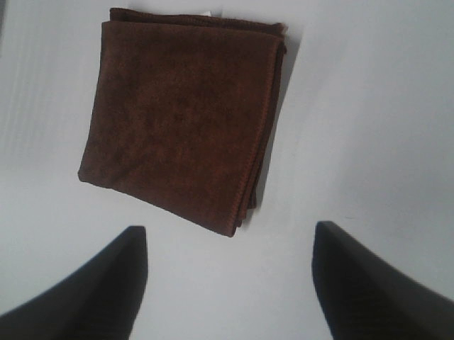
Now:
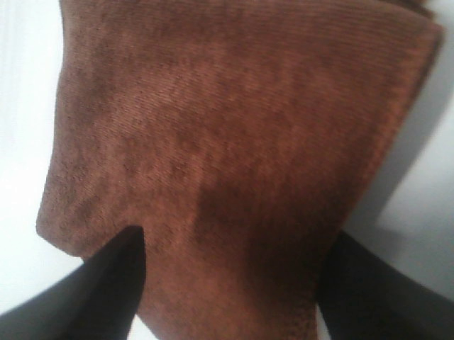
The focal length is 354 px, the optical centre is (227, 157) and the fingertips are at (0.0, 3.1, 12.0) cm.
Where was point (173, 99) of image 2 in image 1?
[175, 82]
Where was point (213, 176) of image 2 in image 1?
[198, 115]
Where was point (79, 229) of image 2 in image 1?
[114, 167]
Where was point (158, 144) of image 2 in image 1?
[166, 107]
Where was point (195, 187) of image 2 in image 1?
[188, 124]
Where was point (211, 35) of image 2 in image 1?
[196, 50]
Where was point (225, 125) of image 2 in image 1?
[203, 90]
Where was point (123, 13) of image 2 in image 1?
[149, 42]
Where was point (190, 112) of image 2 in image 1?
[185, 87]
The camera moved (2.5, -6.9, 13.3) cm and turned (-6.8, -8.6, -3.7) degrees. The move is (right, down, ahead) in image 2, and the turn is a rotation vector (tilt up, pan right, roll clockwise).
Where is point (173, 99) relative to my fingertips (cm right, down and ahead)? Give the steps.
Same point in image 1: (175, 82)
Lens distortion: small
Without the rotation = (175, 82) rotated by (6.8, 8.6, 3.7) degrees = (234, 36)
Disparity in y = 36 - 99 = -63 px
Pixels from centre = 36 - 157 = -121 px
Depth = (focal length * move down - pixels from centre * move ahead) / disparity = (354 * (-6.9) - (-121) * 13.3) / (-63) = (-2442.6 - (-1609.3)) / (-63) = -833.3 / (-63) = 13.2 cm
Right of the camera = (x - centre x) * depth / focal length = (173 - 227) * 13.2 / 354 = -2.0 cm
Down from the camera = (y - centre y) * depth / focal length = (99 - 157) * 13.2 / 354 = -2.2 cm
Offset = (right, down, depth) - fingertips = (-2.0, -2.2, 13.2) - (0.0, 3.1, 12.0) = (-2.0, -5.3, 1.2) cm
Between the fingers? no
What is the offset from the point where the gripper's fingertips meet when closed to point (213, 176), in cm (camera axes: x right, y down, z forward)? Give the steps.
Same point in image 1: (198, 115)
Lens distortion: small
Without the rotation = (198, 115) rotated by (6.8, 8.6, 3.7) degrees = (255, 71)
Disparity in y = 71 - 176 = -105 px
Pixels from centre = 71 - 157 = -86 px
Depth = (focal length * move down - pixels from centre * move ahead) / disparity = (354 * (-6.9) - (-86) * 13.3) / (-105) = (-2442.6 - (-1143.8)) / (-105) = -1298.8 / (-105) = 12.4 cm
Right of the camera = (x - centre x) * depth / focal length = (213 - 227) * 12.4 / 354 = -0.5 cm
Down from the camera = (y - centre y) * depth / focal length = (176 - 157) * 12.4 / 354 = 0.7 cm
Offset = (right, down, depth) - fingertips = (-0.5, 0.7, 12.4) - (0.0, 3.1, 12.0) = (-0.5, -2.4, 0.4) cm
Between the fingers? no
